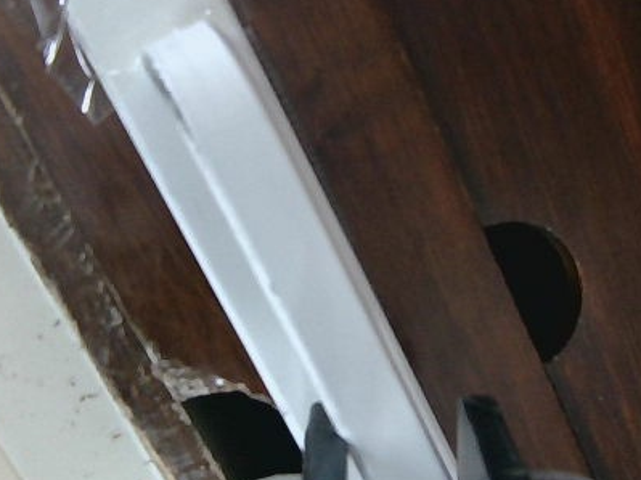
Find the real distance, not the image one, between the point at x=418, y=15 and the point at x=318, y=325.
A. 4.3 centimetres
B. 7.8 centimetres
B
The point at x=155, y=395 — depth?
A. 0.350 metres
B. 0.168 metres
B
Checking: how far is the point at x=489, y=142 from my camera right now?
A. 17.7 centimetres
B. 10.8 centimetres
A
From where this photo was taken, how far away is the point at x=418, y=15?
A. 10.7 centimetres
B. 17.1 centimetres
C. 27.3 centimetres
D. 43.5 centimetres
B
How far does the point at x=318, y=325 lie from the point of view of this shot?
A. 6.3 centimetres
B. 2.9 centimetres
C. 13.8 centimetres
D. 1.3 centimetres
C
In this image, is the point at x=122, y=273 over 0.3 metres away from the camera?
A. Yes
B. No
B
